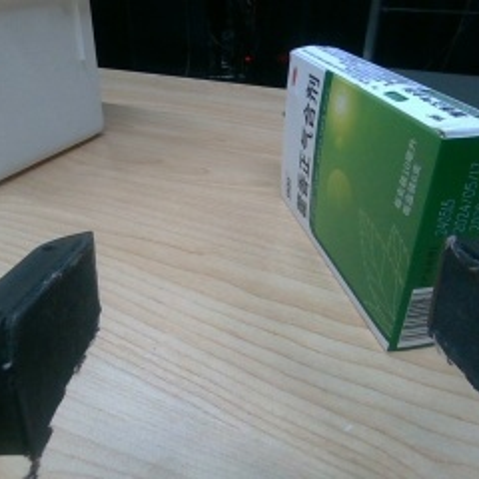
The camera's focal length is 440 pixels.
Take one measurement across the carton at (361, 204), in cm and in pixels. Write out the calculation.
Real size ≈ 9.3 cm
Edges: (332, 271), (415, 82)
Apparent size = √((415 − 332)² + (271 − 82)²) = 206 px
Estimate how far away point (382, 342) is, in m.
0.180
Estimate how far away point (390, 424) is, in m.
0.150
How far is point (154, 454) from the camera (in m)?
0.141
